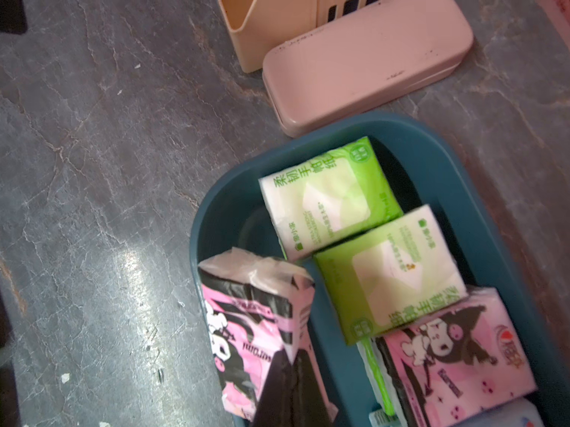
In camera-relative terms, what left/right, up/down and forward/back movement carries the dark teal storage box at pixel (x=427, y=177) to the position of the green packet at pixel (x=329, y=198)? left by 6.6 centimetres, then down by 1.4 centimetres, then back by 1.4 centimetres
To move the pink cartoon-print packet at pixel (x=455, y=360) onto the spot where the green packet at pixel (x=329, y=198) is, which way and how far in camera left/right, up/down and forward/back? left by 6.5 centimetres, then up by 8.2 centimetres, then forward by 1.5 centimetres
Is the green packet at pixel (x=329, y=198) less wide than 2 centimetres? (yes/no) no
